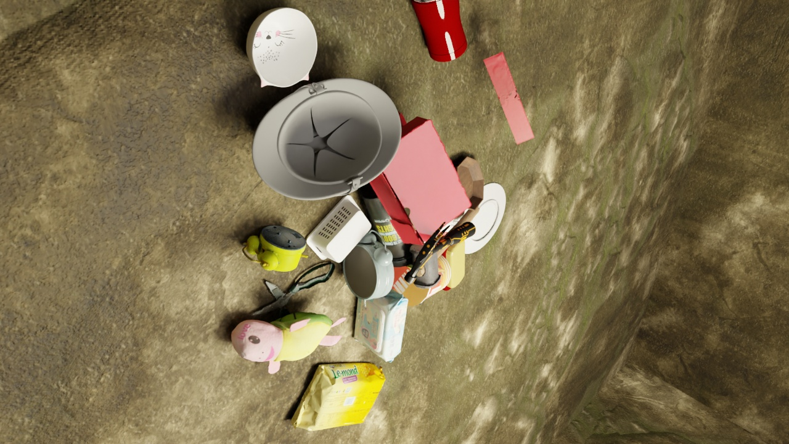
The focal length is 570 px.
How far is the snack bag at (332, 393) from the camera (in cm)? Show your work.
Edge pixels: (292, 423), (381, 368)
Actual size parallel to the image plane ≈ 25.3 cm
Size in pixels = √((381 − 292)² + (423 − 368)²) = 105 px
Depth = focal length × actual size / size in pixels = 570 × 25.3 / 105 = 137.3 cm
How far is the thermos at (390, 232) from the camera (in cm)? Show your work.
Edge pixels: (369, 187), (409, 265)
Actual size parallel to the image plane ≈ 18.6 cm
Size in pixels = √((409 − 369)² + (265 − 187)²) = 88 px
Depth = focal length × actual size / size in pixels = 570 × 18.6 / 88 = 120.5 cm
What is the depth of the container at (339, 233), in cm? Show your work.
Edge pixels: (361, 209), (317, 256)
Actual size parallel to the image plane ≈ 12.8 cm
Size in pixels = √((361 − 317)² + (256 − 209)²) = 64 px
Depth = focal length × actual size / size in pixels = 570 × 12.8 / 64 = 114.0 cm
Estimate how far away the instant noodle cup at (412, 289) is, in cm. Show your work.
Edge pixels: (393, 290), (448, 263)
Actual size parallel to the image plane ≈ 14.6 cm
Size in pixels = √((448 − 393)² + (290 − 263)²) = 61 px
Depth = focal length × actual size / size in pixels = 570 × 14.6 / 61 = 136.4 cm
